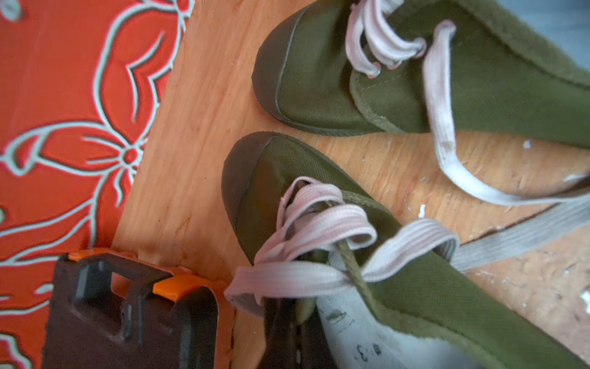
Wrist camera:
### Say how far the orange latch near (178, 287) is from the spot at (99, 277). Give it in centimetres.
The straight-line distance between the orange latch near (178, 287) and the spot at (99, 277) is 14.4 cm.

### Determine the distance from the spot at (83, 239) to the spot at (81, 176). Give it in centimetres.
Taking depth into account, the spot at (83, 239) and the spot at (81, 176) are 9.6 cm apart.

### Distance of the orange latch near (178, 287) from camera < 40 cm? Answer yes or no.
Yes

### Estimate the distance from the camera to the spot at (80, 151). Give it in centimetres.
Looking through the camera, the spot at (80, 151) is about 27.7 cm away.

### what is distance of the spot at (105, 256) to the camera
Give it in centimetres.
The spot at (105, 256) is at a depth of 25.1 cm.

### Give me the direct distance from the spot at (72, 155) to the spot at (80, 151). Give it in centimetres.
The distance from the spot at (72, 155) to the spot at (80, 151) is 0.9 cm.

